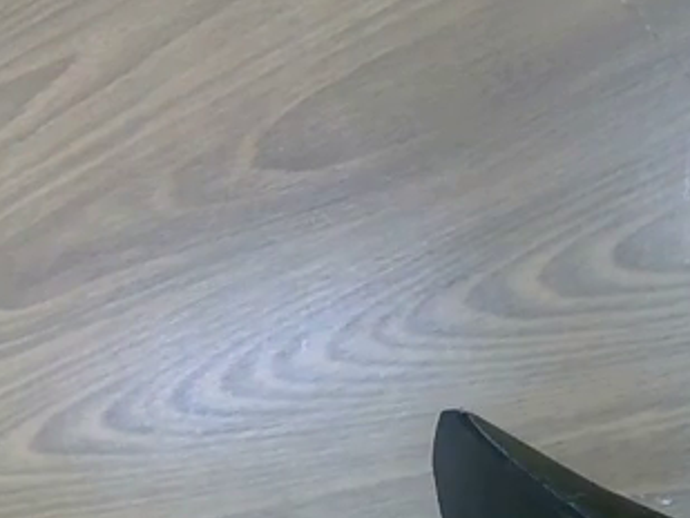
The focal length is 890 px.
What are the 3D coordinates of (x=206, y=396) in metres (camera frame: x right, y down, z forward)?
(-0.047, 0.047, 0.296)

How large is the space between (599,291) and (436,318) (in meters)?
0.046

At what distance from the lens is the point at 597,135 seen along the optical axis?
26.1 cm

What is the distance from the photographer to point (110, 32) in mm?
321

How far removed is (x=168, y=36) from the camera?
312mm

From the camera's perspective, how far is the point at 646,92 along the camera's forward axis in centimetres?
25.8

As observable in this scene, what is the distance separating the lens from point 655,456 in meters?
0.249

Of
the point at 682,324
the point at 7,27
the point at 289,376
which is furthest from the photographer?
the point at 7,27

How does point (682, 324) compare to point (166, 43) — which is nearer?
point (682, 324)

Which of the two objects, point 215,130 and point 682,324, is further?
point 215,130

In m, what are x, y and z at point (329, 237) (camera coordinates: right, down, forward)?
(-0.006, -0.007, 0.286)

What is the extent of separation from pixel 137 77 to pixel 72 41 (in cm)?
3.4

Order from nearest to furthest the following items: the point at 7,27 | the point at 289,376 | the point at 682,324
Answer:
the point at 682,324 → the point at 289,376 → the point at 7,27

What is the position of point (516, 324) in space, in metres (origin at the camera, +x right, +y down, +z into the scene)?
(0.049, 0.019, 0.264)

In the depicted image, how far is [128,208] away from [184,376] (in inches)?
2.53

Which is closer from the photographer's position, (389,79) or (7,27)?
(389,79)

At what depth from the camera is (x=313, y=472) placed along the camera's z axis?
28.1cm

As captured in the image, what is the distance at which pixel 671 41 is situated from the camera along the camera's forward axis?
0.844ft

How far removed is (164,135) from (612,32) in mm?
146

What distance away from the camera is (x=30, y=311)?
32.5 cm

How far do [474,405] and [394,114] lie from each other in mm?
92

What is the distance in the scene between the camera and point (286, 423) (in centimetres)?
28.5

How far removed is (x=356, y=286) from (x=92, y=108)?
123 millimetres
